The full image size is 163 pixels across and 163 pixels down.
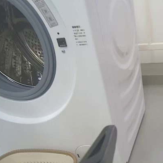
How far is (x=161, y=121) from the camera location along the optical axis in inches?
34.86

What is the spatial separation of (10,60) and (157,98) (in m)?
0.733

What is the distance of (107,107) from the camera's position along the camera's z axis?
0.567 meters

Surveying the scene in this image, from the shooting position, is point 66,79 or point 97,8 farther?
point 66,79

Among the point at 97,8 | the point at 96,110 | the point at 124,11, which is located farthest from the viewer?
the point at 124,11

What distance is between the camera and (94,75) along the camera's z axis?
0.542 metres

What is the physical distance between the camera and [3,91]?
0.739 metres

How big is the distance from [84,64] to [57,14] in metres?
0.126

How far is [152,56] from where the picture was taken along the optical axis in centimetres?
144.5

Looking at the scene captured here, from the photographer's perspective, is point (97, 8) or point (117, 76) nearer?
point (97, 8)

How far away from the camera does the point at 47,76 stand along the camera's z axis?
2.053ft

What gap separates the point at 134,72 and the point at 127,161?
35.5 cm

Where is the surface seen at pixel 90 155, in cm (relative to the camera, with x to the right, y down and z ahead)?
(0.3, 3.2, 8.7)

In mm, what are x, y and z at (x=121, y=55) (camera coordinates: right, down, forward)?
(127, -87, 670)

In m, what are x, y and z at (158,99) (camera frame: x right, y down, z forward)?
(0.427, 0.092, 1.093)

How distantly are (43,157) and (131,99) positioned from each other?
0.373 metres

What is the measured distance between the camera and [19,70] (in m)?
0.881

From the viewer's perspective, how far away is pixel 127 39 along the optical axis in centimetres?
74.2

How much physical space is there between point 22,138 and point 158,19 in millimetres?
1082

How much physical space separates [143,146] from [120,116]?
8.97 inches

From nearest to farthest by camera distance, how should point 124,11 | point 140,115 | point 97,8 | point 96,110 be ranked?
point 97,8 → point 96,110 → point 124,11 → point 140,115

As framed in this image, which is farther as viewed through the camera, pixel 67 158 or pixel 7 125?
pixel 7 125

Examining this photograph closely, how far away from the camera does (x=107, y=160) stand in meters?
0.085
